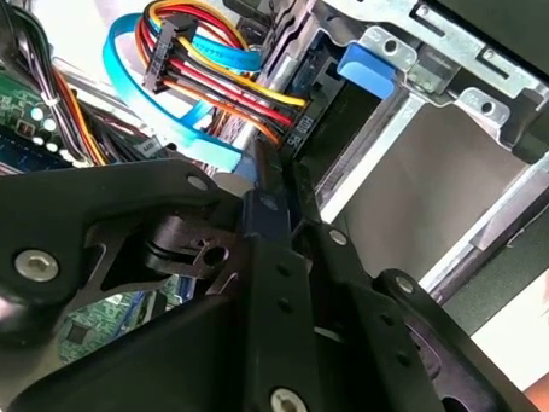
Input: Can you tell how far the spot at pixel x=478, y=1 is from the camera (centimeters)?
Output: 11.9 centimeters
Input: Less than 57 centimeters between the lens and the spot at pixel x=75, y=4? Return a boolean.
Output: true
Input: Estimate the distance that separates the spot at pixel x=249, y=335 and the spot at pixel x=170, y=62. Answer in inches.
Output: 4.0 inches
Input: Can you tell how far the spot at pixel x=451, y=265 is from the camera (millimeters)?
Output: 166 millimeters
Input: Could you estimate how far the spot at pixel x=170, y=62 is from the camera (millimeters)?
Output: 146 millimeters
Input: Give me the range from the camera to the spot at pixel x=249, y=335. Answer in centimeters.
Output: 7.4 centimeters
